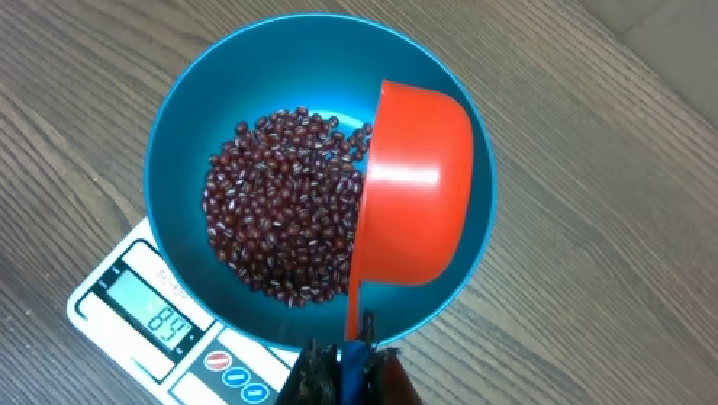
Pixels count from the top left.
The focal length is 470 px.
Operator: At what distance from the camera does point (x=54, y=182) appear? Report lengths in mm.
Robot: 298 millimetres
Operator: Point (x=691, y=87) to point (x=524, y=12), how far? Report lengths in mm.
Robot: 157 millimetres
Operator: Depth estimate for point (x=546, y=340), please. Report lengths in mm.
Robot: 331 millimetres
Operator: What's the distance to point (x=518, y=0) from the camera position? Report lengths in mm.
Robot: 389 millimetres
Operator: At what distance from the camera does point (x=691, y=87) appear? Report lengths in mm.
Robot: 393 millimetres
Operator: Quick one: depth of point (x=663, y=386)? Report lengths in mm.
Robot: 339 millimetres
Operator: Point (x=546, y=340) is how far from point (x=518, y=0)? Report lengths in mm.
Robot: 272 millimetres
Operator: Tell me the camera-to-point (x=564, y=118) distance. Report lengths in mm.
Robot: 373 millimetres
